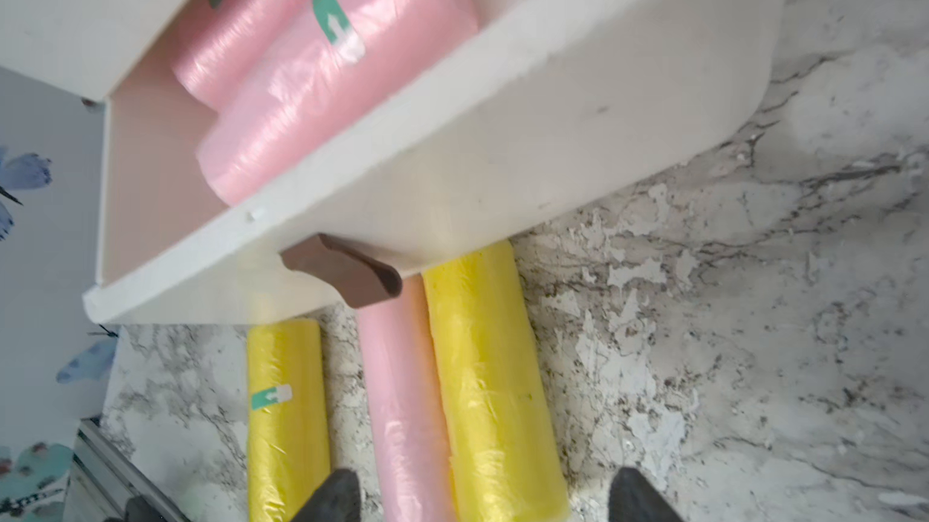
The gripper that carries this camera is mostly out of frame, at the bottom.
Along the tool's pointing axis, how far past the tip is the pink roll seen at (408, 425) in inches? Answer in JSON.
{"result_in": 3.6}
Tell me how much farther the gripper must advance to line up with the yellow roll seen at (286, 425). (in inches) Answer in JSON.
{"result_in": 5.2}
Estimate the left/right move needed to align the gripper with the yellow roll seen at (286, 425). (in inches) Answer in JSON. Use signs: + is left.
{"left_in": 4.9}
